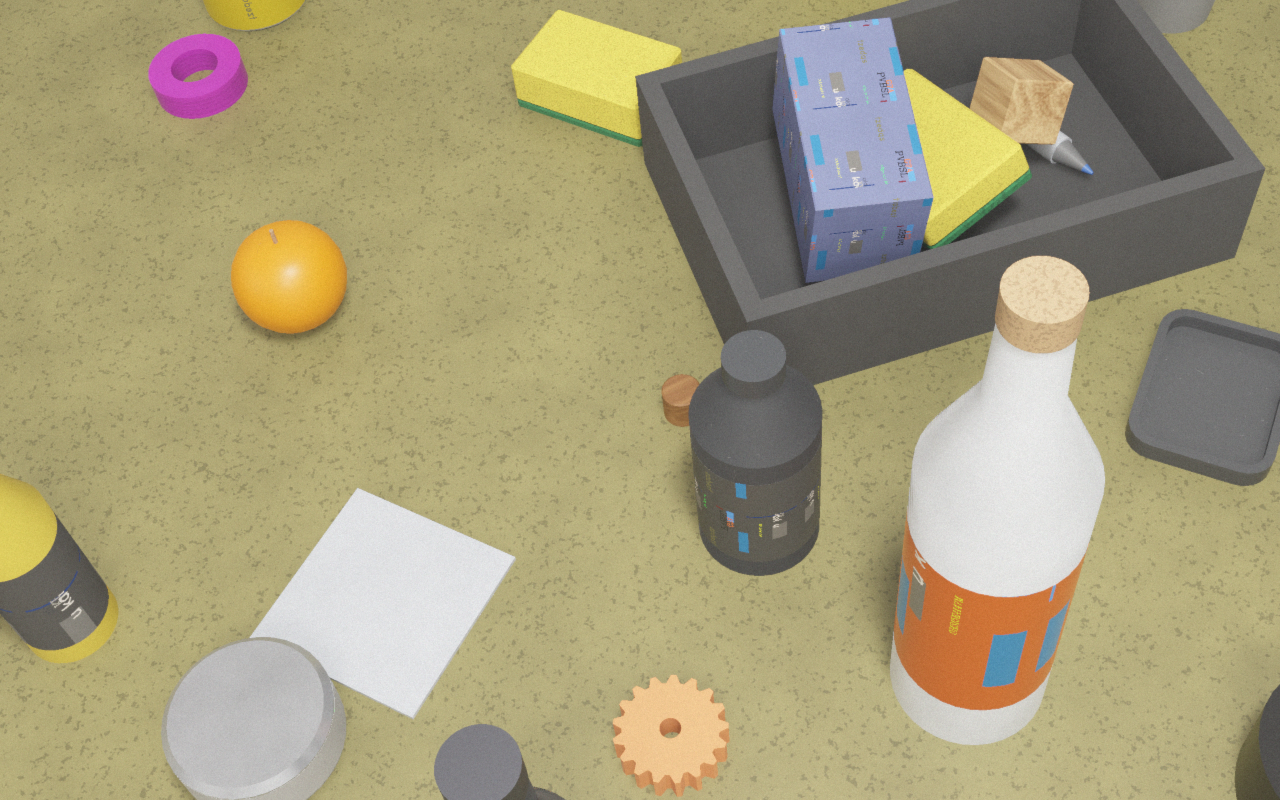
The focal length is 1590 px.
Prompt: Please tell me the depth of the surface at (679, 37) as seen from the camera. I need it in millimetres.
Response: ~1076mm.

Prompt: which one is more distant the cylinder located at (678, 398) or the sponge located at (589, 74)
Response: The sponge.

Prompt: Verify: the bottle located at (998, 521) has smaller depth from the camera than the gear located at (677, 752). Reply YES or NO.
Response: YES.

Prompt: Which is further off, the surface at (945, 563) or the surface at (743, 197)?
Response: The surface at (743, 197).

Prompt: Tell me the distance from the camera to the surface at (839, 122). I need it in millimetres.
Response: ~870mm.

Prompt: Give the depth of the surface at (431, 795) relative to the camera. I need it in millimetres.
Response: ~776mm.

